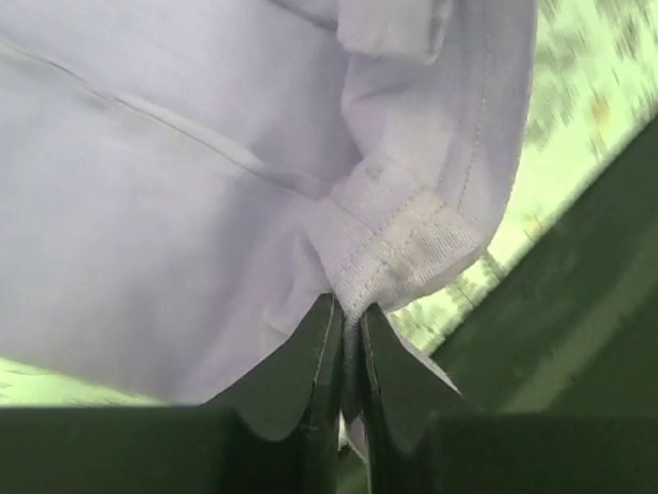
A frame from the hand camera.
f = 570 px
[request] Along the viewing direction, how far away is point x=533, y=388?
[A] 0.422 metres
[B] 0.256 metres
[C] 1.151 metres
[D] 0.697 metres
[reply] B
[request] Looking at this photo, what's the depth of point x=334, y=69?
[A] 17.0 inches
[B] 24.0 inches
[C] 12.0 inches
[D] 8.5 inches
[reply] D
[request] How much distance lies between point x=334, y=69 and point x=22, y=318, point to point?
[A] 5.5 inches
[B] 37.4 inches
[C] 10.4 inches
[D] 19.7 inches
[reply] A
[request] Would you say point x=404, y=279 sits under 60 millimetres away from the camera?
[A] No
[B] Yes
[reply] A
